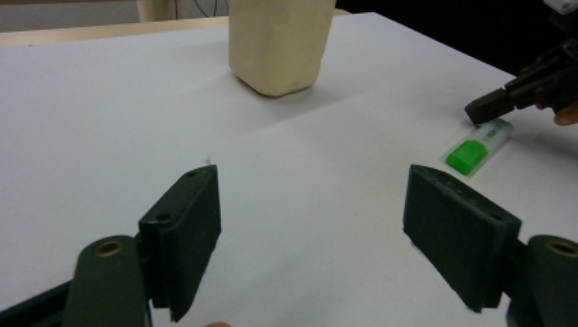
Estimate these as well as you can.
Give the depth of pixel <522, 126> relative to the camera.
Pixel <522, 126> sits about 36.2 cm away.
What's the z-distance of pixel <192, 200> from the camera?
Maybe 7.7 cm.
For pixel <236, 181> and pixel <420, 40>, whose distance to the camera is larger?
Pixel <420, 40> is deeper.
